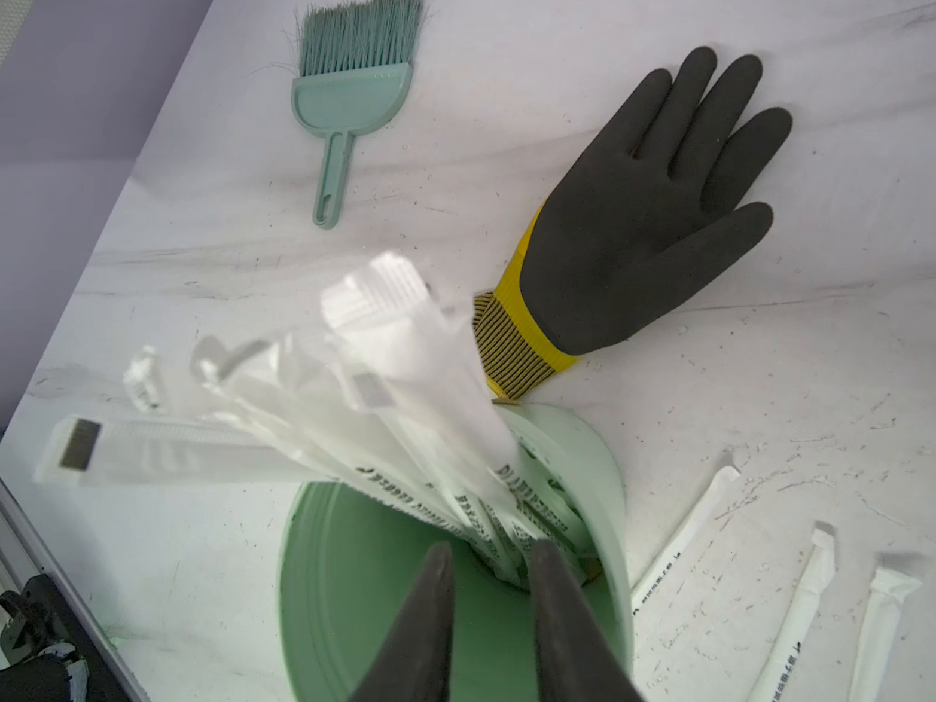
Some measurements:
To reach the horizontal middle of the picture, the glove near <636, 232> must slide left.
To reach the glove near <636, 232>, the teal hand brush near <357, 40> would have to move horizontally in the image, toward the right.
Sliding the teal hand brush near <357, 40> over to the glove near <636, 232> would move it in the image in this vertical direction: down.
